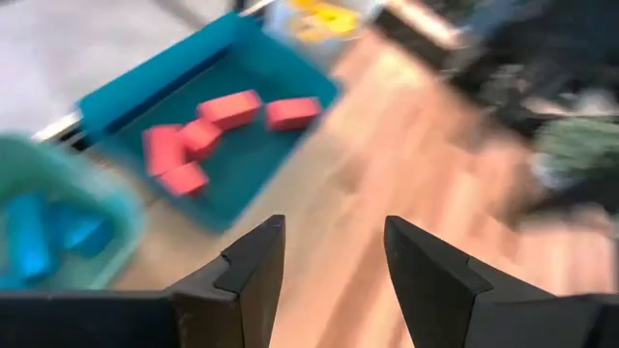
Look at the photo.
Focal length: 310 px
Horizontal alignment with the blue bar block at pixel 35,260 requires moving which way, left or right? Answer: left
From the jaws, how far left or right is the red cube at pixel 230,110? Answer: Should be 10.8cm to the left.
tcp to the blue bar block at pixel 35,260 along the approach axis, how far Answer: Roughly 12.1cm ahead of the tips.
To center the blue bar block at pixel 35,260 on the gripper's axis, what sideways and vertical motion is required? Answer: You'd move 24.0cm to the left and 9.8cm down.
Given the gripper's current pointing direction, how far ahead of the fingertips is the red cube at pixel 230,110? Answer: The red cube at pixel 230,110 is 28.4cm ahead.
